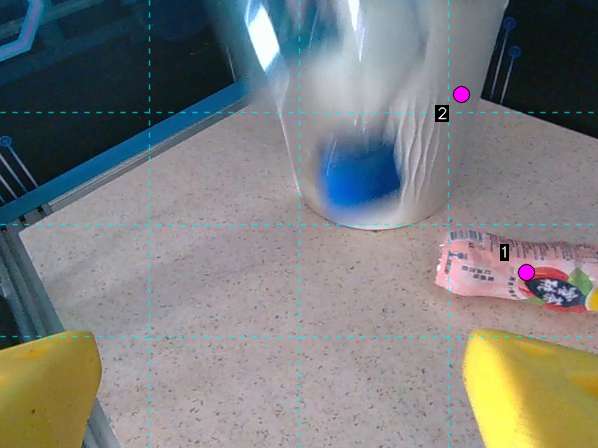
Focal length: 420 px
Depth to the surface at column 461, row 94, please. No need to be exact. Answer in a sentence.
The camera is separated from the surface at column 461, row 94 by 0.41 m.
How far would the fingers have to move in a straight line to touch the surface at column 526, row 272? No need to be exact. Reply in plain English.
Distance from the fingertips to the surface at column 526, row 272: 0.39 m.
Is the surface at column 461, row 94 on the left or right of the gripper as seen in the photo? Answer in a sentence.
In the photo, the surface at column 461, row 94 is found to the right of the gripper.
